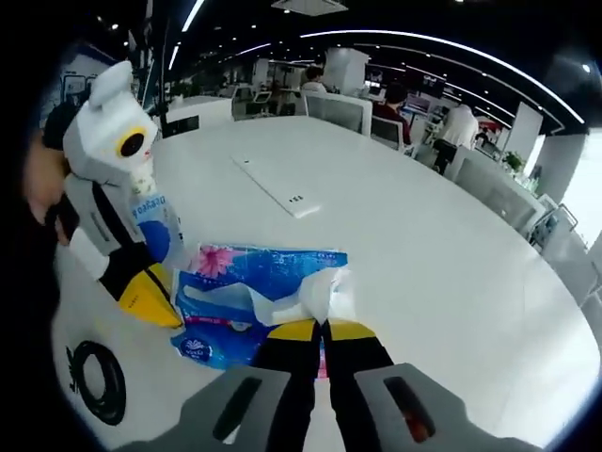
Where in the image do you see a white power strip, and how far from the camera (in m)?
(275, 187), 0.388 m

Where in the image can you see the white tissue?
[326,290]

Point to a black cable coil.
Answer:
[97,381]

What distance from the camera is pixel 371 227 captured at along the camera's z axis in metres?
0.338

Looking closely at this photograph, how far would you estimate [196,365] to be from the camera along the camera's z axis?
138 mm

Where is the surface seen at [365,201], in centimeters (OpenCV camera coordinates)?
(9.9, -5.6, 39.7)

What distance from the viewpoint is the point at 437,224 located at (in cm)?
38.2

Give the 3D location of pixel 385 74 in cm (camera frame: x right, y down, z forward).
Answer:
(121.6, -276.6, 261.7)

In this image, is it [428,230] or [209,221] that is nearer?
[209,221]

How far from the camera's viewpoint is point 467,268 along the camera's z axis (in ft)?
0.959

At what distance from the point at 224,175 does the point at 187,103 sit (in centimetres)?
259.1

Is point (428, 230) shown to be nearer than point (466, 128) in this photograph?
Yes

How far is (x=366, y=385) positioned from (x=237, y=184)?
40.7 centimetres

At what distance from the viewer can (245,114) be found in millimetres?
3828

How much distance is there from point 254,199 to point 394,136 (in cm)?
181.0

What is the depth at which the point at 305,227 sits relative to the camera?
12.38 inches

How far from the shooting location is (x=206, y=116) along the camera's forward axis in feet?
5.616

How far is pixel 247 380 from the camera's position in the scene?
0.052m

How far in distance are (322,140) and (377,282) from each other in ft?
1.901

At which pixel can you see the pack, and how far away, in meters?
[246,294], 0.142 meters

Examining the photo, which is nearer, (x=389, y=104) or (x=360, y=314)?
(x=360, y=314)
